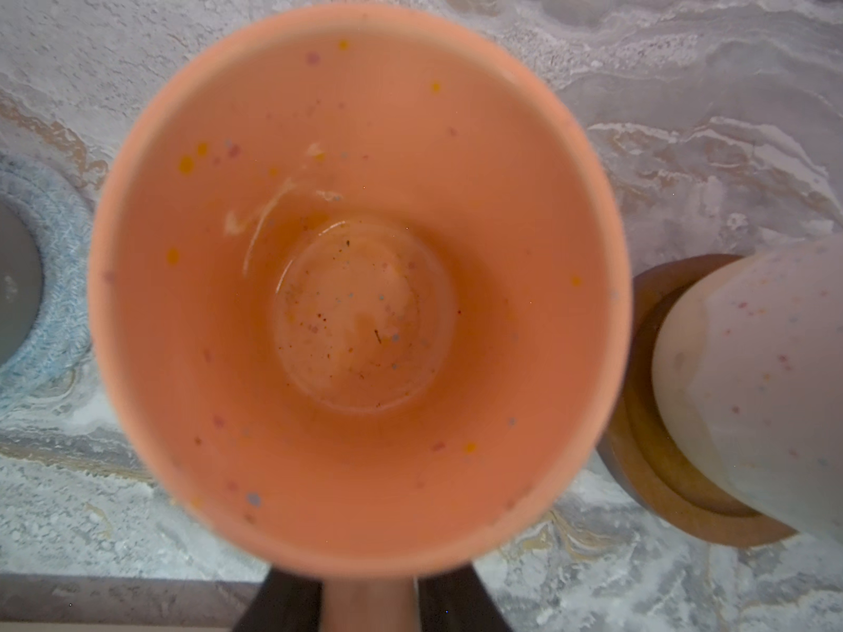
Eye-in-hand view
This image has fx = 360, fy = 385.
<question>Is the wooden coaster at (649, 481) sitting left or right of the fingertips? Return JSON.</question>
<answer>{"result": "right"}</answer>
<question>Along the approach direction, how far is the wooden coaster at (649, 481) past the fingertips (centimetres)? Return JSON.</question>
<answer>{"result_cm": 3.5}</answer>
